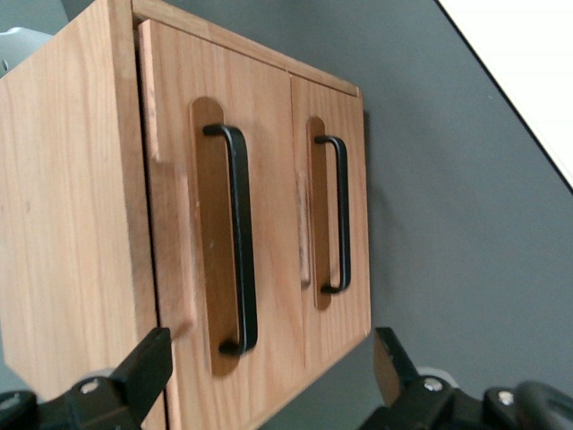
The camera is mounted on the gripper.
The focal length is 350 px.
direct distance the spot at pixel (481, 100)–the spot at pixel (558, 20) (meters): 0.090
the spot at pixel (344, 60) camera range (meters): 0.468
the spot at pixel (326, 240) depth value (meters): 0.370
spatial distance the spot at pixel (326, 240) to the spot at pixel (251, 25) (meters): 0.400
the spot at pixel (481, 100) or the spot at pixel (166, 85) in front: spot at pixel (166, 85)
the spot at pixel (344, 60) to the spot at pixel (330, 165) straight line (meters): 0.182
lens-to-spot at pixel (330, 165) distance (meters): 0.379
